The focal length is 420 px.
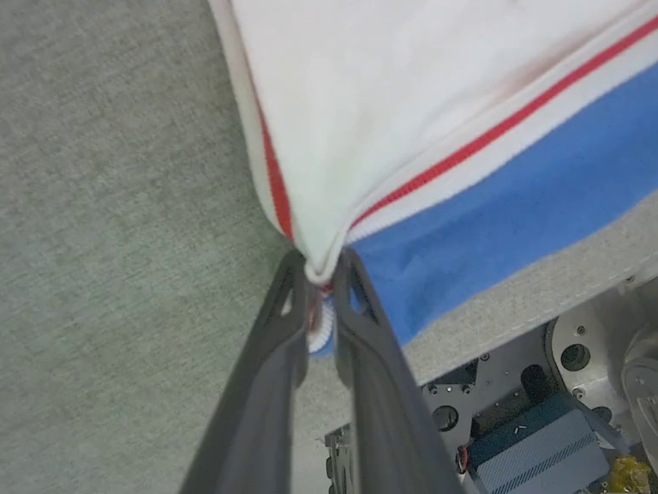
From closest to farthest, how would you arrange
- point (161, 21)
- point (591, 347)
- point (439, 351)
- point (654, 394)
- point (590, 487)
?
point (161, 21)
point (439, 351)
point (654, 394)
point (591, 347)
point (590, 487)

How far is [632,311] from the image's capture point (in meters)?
0.42

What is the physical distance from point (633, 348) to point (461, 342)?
13.78 inches

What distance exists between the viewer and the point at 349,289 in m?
0.09

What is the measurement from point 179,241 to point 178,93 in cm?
3.8

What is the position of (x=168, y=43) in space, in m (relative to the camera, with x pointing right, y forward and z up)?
(-0.037, 0.093, 0.047)

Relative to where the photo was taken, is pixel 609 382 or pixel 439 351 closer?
pixel 439 351

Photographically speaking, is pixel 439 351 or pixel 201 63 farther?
pixel 439 351

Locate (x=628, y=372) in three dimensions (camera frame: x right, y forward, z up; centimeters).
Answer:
(28.7, 41.3, -12.1)

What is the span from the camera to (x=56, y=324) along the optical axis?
0.11 meters

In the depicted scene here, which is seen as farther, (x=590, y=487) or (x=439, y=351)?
(x=590, y=487)

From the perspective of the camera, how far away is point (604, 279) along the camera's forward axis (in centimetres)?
16.3

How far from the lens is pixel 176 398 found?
0.13 metres

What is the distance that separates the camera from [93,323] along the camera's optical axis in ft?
0.37

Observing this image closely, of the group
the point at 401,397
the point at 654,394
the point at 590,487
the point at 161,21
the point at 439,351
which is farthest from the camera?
the point at 590,487

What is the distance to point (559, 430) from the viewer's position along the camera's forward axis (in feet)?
1.51

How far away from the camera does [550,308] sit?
0.16 metres

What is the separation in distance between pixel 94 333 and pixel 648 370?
445mm

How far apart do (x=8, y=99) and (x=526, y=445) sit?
1.749 ft

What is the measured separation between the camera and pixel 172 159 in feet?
0.34

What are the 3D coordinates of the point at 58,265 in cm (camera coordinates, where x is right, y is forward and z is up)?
(-7.2, 10.6, -0.5)

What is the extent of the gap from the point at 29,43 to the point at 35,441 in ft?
0.38

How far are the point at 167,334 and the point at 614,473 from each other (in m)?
0.58
